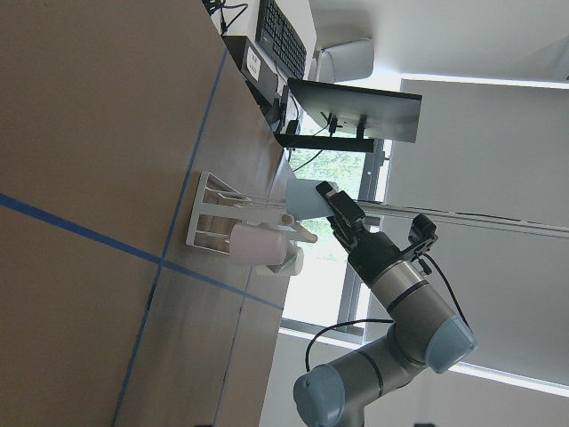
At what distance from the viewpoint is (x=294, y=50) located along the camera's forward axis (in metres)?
1.371

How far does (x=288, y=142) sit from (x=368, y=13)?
55.37 inches

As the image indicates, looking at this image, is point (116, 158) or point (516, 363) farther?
point (516, 363)

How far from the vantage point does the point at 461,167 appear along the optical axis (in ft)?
8.624

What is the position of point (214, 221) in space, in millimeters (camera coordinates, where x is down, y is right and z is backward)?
(12, -135, -795)

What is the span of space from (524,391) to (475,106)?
1717 millimetres

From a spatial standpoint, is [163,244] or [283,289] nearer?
[163,244]

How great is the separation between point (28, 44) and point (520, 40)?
2513 millimetres

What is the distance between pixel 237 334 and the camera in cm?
99.7

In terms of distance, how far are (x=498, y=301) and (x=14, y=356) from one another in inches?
96.85

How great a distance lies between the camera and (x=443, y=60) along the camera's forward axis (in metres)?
2.512

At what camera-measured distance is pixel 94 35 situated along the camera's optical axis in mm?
450

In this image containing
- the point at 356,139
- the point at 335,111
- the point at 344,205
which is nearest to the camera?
the point at 344,205

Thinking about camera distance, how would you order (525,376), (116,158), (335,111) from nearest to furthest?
(116,158), (335,111), (525,376)

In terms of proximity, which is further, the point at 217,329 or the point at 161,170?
the point at 217,329

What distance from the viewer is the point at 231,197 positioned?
2.791 feet

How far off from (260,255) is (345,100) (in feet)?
1.706

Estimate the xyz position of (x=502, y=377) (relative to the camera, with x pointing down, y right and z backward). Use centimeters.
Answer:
(87.0, 117.2, -221.8)

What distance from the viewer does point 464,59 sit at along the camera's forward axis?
2.468 metres

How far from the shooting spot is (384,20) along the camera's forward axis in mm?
2266

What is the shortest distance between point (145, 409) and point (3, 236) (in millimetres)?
397

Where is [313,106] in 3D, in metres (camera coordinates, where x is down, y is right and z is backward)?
(-0.297, 0.077, -1.119)

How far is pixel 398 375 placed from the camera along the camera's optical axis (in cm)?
61.3
